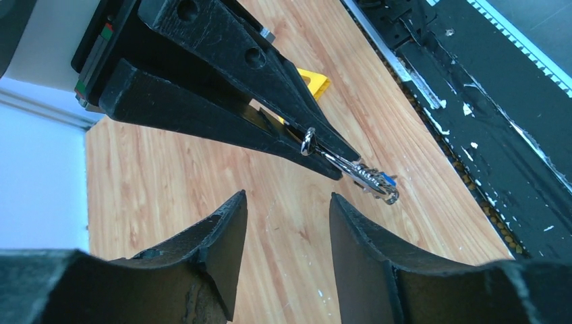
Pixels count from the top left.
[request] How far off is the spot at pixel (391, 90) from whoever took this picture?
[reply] about 0.389 m
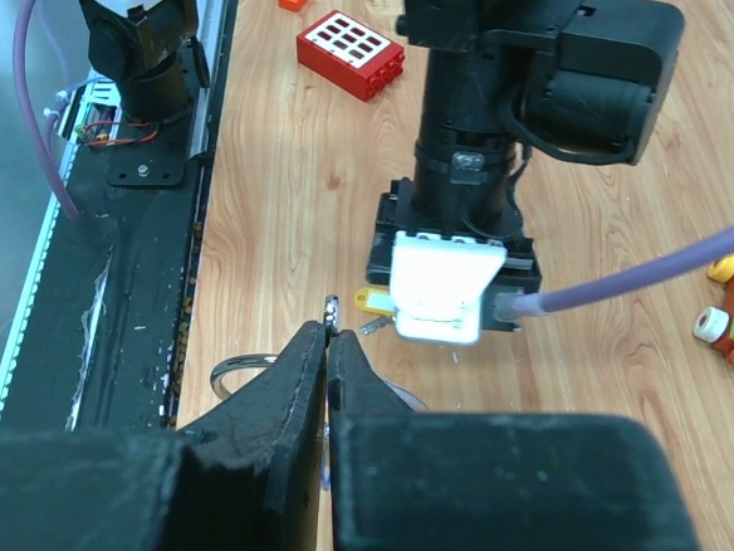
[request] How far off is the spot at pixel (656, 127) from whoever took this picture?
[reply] about 0.570 m
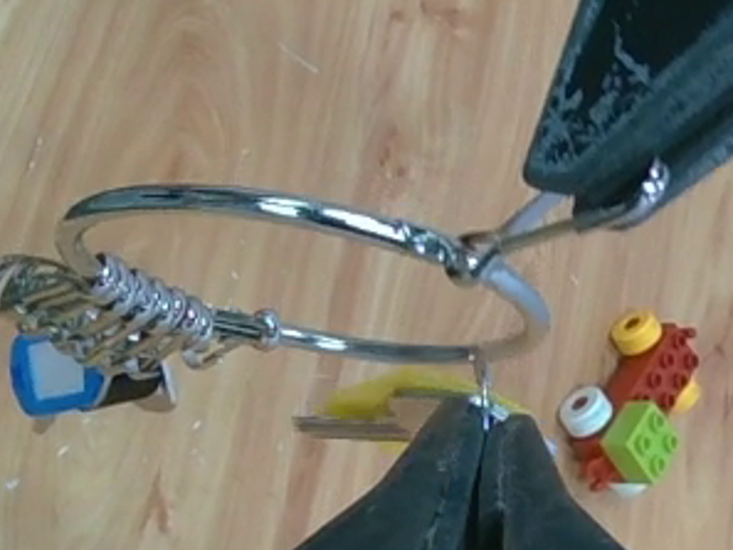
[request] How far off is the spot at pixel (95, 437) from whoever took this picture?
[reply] about 0.420 m
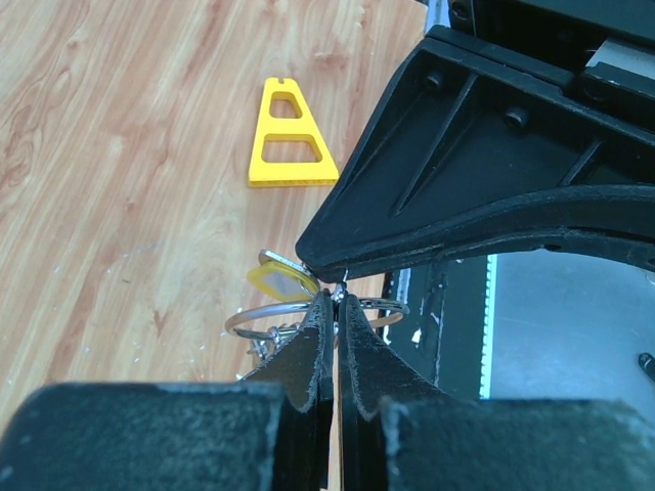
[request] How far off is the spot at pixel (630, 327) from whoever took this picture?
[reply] about 0.547 m
